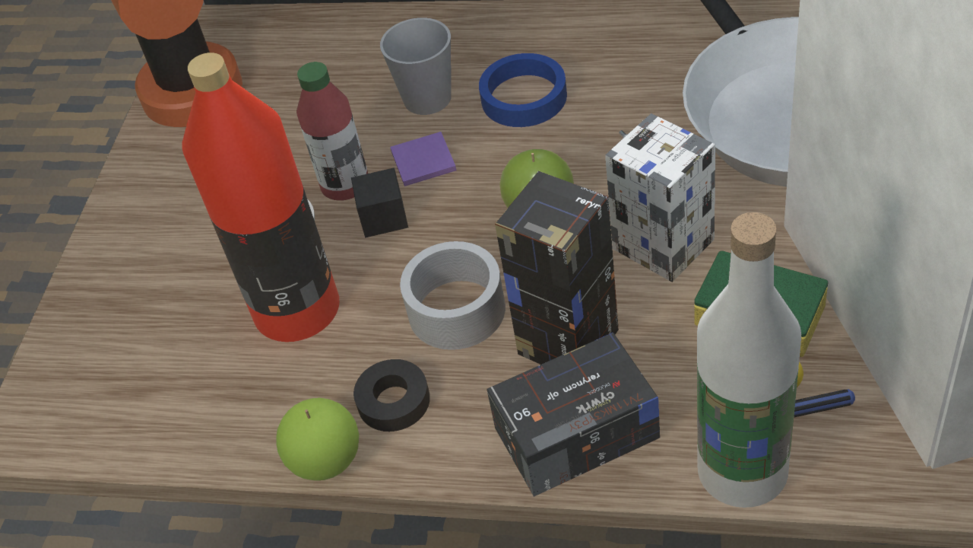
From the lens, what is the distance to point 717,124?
4.473 feet

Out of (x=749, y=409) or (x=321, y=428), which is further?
(x=321, y=428)

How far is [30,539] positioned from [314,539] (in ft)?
1.657

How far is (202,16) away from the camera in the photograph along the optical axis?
5.294 feet

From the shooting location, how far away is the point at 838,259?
114.0 cm

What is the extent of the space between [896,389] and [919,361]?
7.2cm

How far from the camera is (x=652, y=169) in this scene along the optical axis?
1154 mm

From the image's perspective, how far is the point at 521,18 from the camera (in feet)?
5.019

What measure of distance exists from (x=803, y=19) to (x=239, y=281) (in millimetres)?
559

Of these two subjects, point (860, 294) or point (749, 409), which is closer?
point (749, 409)

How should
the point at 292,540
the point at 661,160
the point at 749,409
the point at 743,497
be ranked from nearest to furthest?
the point at 749,409, the point at 743,497, the point at 661,160, the point at 292,540

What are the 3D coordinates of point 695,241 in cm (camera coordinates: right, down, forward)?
(20.1, -3.1, 123.2)

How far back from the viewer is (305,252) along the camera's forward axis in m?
1.177

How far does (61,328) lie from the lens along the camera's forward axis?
51.01 inches

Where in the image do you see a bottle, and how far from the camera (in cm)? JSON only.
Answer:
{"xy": [258, 205], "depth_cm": 110.7}

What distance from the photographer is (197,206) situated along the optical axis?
1.387m

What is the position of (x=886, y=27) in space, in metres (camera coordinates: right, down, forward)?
(0.285, -0.175, 0.912)

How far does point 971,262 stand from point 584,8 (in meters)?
0.746
